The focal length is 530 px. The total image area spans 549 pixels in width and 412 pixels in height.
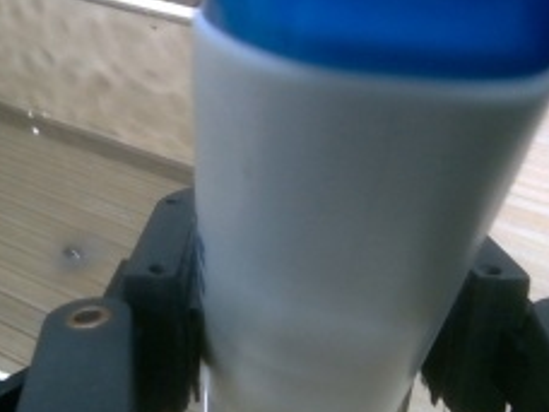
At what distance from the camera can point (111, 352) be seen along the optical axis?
0.201 feet

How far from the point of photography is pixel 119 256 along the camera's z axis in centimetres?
21.8

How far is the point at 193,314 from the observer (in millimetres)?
77

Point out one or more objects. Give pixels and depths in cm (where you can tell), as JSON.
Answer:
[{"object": "clear bin", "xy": [42, 37]}, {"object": "white-and-blue bottle", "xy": [369, 203], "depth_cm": 5.5}]

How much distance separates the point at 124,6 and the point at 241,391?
0.629ft

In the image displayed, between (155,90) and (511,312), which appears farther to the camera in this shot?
(155,90)

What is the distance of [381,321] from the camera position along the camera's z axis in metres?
0.067

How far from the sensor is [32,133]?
0.887 ft

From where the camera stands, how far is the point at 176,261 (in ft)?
0.253

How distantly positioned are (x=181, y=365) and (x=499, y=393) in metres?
0.047

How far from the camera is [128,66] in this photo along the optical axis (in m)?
0.239

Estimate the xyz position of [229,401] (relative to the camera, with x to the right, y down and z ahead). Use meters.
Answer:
(-0.007, 0.030, 0.081)

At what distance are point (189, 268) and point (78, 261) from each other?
0.154 metres

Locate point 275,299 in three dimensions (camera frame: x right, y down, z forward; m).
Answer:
(0.000, 0.012, 0.065)

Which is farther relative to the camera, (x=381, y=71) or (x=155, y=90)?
(x=155, y=90)

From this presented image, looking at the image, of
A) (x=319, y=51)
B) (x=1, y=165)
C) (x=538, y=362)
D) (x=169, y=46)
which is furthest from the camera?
(x=1, y=165)

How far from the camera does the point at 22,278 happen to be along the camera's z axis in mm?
207
